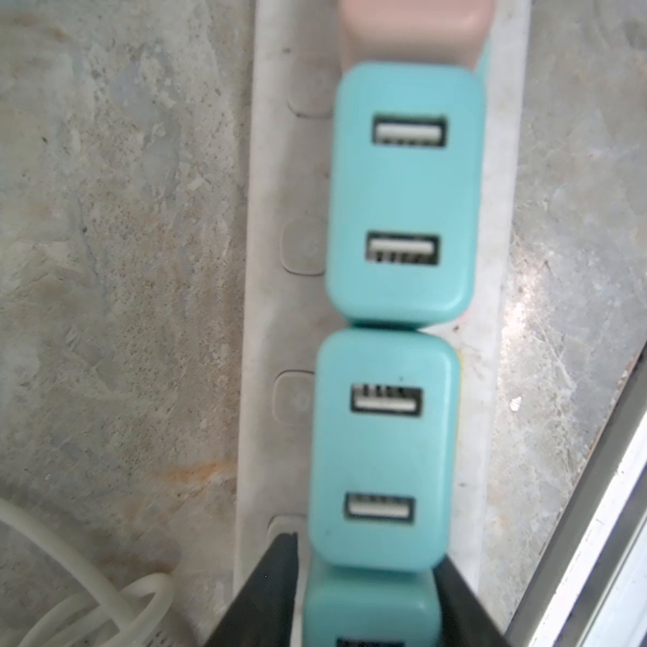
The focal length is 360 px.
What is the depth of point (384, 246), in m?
0.06
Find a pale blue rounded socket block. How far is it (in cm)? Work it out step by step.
Pixel: (381, 448)
Edges: (313, 445), (454, 453)
Span in the image = sqrt((454 - 313)^2 + (453 - 445)^2) = 141 px
Real span ≈ 2.5 cm
Distance from the camera = focal length * real span / span in the image = 360 * 2.5 / 141 = 6.4 cm
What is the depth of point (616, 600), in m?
0.14
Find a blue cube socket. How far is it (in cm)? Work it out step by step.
Pixel: (410, 109)
Edges: (331, 190), (479, 198)
Span in the image = sqrt((479 - 331)^2 + (198 - 190)^2) = 148 px
Real span ≈ 2.5 cm
Distance from the camera = focal length * real span / span in the image = 360 * 2.5 / 148 = 6.1 cm
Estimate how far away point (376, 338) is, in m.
0.06
